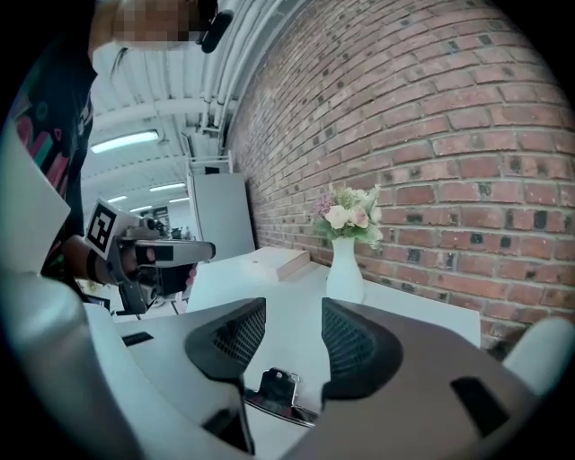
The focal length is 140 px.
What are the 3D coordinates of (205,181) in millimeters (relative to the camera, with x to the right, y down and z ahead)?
(-811, -488, 1129)

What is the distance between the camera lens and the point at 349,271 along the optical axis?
31.1 cm

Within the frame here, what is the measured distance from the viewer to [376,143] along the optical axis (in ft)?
1.125

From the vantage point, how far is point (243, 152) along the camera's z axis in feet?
4.689

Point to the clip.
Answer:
[279, 393]

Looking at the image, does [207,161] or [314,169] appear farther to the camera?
[207,161]

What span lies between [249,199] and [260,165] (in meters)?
0.533

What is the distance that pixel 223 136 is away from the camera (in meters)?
2.054

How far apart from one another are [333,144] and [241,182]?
1106 millimetres

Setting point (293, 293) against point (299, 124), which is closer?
point (293, 293)

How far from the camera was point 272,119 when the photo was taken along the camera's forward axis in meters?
0.794

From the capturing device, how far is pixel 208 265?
0.851m

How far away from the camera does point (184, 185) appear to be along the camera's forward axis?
3.431 m

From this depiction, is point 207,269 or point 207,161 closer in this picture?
point 207,269

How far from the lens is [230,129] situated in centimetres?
190.8

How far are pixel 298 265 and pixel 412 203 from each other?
1.719 feet

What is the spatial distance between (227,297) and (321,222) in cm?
44.3

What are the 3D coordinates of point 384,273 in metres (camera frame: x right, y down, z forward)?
(0.328, 0.145, 0.411)
